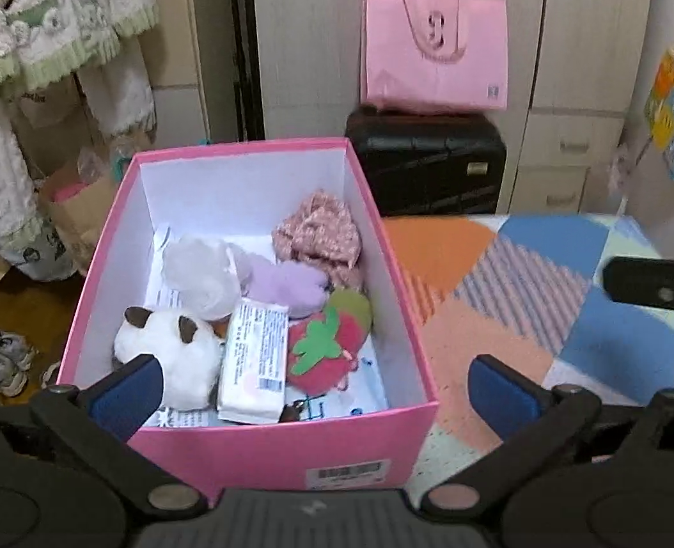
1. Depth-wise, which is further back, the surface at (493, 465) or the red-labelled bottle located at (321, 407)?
not found
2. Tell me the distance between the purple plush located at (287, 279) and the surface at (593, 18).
43.1 in
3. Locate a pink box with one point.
(281, 454)
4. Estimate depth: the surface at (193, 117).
47.3 in
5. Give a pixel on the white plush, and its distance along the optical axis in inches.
(172, 346), 11.7 in
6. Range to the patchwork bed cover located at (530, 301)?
16.8 in
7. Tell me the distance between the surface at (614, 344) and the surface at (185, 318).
14.5 in
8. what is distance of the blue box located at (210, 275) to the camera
no blue box in this image
